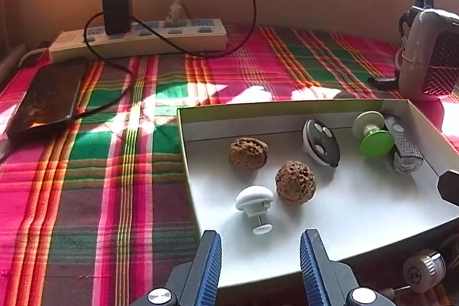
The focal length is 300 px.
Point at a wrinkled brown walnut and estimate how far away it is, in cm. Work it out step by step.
Pixel: (296, 181)
Opposite edges: (276, 174), (315, 190)
Span in pixels = √((315 - 276)² + (190 - 174)²) = 42 px
Actual span ≈ 3.0 cm
Depth = focal length × actual span / span in pixels = 300 × 3.0 / 42 = 21.4 cm
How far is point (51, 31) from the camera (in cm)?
39.8
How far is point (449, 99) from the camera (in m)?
0.415
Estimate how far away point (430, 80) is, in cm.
33.9
